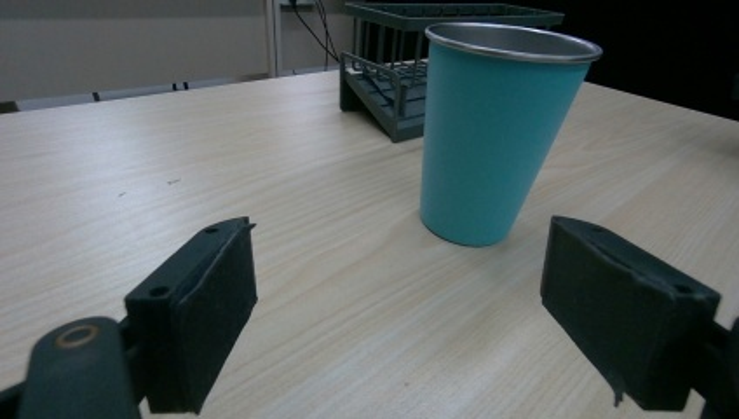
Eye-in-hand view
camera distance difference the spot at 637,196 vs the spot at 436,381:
142mm
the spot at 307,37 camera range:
1724mm
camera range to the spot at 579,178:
312mm
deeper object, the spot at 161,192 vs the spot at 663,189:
The spot at 663,189
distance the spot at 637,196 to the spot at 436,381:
245mm
